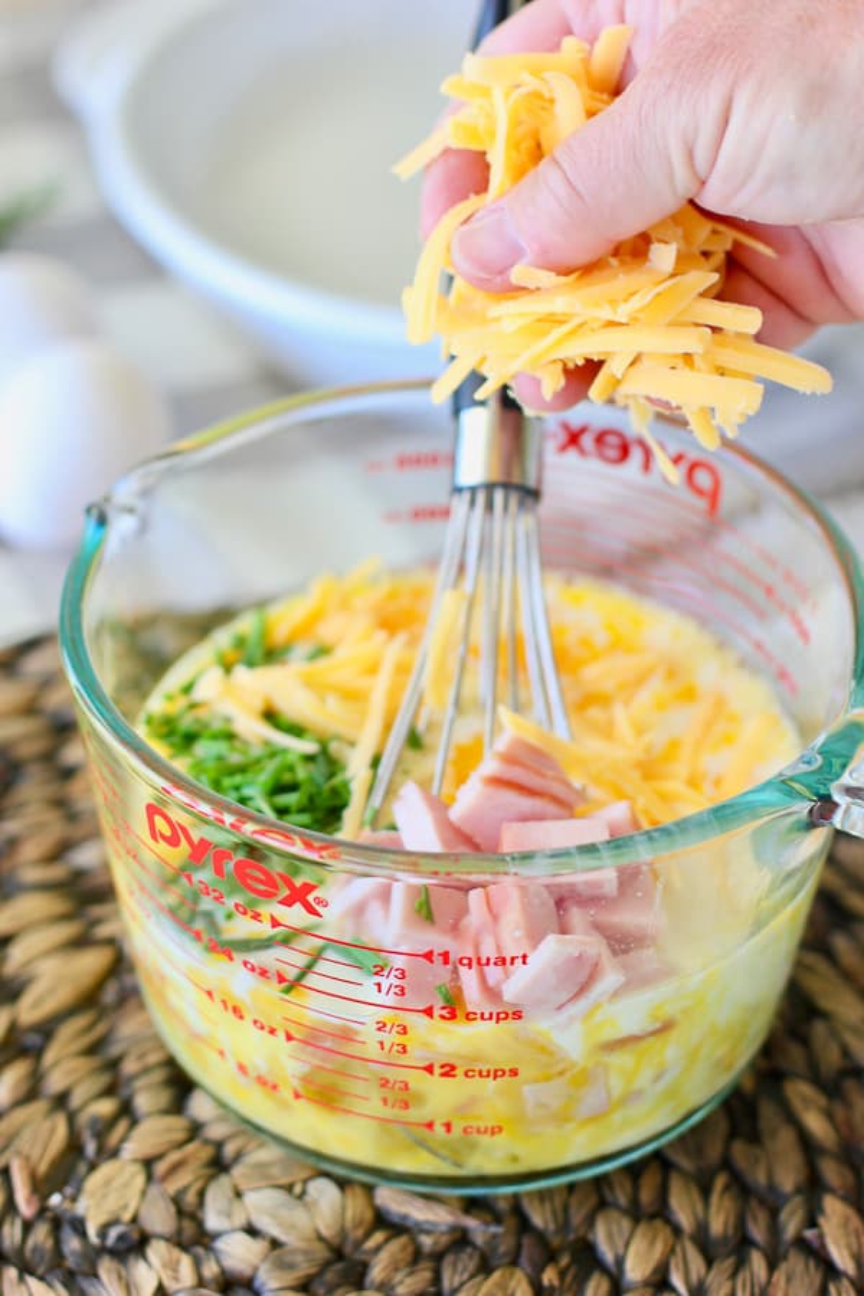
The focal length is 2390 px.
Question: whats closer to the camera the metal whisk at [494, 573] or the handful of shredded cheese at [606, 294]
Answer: The handful of shredded cheese.

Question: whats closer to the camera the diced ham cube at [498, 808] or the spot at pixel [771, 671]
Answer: The diced ham cube at [498, 808].

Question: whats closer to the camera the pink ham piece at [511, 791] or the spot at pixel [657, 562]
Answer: The pink ham piece at [511, 791].

